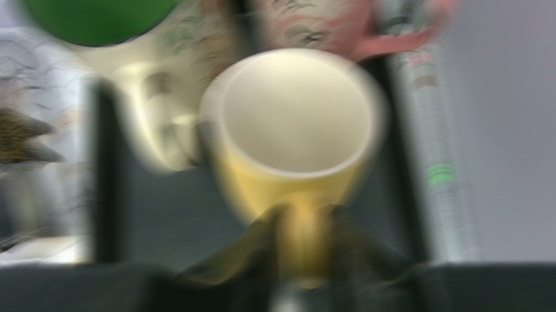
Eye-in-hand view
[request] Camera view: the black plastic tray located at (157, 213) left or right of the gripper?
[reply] Left
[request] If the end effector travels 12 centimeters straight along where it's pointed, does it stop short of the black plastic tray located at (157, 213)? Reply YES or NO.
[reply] NO
